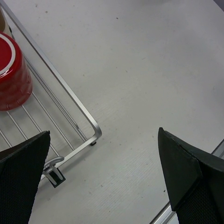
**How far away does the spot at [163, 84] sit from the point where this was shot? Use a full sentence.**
Along the camera's viewing axis, the spot at [163, 84] is 43.9 centimetres out.

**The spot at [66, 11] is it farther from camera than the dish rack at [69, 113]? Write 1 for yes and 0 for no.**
1

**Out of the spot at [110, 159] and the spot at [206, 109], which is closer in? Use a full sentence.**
The nearer to the camera, of the spot at [110, 159] and the spot at [206, 109], is the spot at [110, 159].

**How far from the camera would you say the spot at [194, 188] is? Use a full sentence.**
The spot at [194, 188] sits 6.6 centimetres from the camera.

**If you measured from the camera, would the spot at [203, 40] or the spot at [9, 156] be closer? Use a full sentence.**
Out of the spot at [203, 40] and the spot at [9, 156], closest to the camera is the spot at [9, 156].

